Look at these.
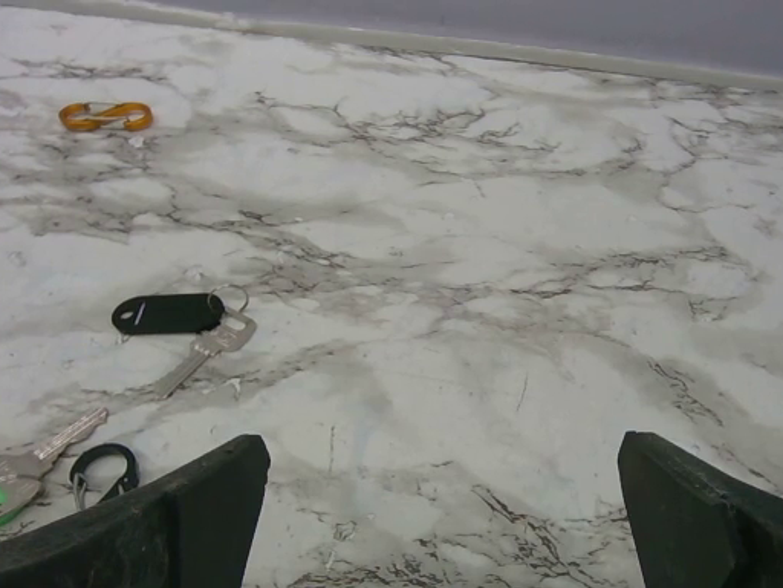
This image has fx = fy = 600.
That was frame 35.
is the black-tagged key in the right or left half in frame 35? left
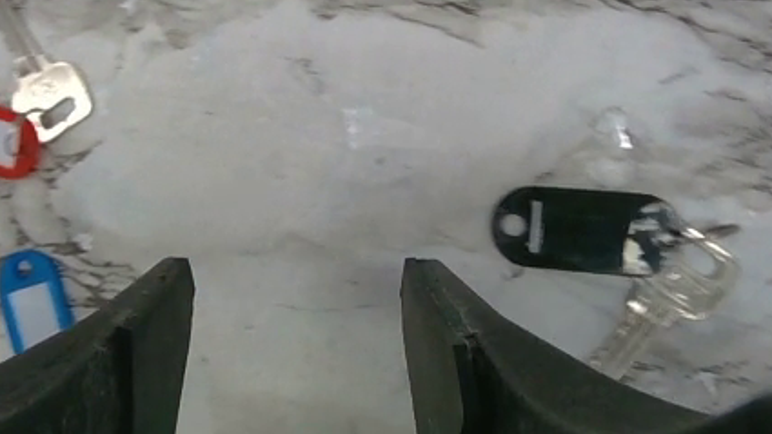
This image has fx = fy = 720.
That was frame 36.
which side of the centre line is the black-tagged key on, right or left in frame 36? right
